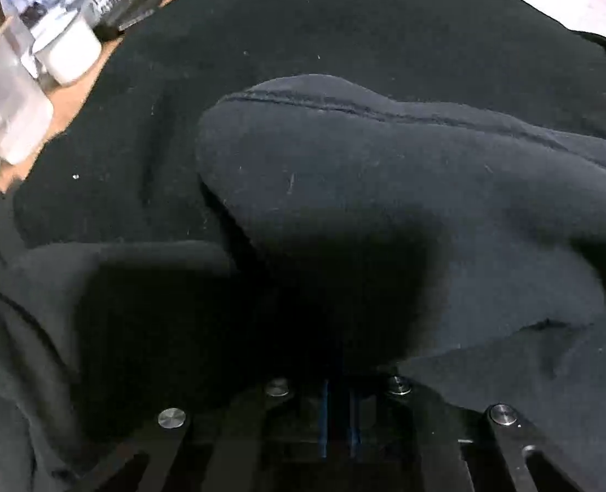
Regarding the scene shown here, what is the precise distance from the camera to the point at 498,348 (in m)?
0.111

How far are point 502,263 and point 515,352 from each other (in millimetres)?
38

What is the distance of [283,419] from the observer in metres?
0.080

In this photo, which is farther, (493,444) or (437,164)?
(437,164)

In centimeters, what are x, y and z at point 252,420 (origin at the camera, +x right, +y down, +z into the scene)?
(-1.3, 4.3, 7.5)

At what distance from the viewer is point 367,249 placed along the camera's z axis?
0.104 m

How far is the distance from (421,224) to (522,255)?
44 mm

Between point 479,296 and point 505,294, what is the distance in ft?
0.039

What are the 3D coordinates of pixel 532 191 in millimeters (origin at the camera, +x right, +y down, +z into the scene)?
(80, -18, 98)

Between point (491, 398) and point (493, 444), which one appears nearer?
point (493, 444)

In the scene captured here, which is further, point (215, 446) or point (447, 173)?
point (447, 173)

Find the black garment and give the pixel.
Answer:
(335, 76)

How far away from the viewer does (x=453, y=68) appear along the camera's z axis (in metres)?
0.150

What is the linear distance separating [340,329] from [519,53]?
0.621 feet

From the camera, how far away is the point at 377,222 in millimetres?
103

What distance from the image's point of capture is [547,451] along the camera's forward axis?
0.051 metres

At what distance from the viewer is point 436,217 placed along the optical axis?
103 mm

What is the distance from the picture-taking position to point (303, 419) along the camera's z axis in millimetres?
80
